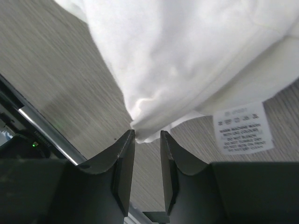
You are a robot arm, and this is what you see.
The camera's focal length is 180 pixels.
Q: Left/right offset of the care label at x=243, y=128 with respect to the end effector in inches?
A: Close to 2.3 in right.
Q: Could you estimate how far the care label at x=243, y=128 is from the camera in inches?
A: About 4.2 in.
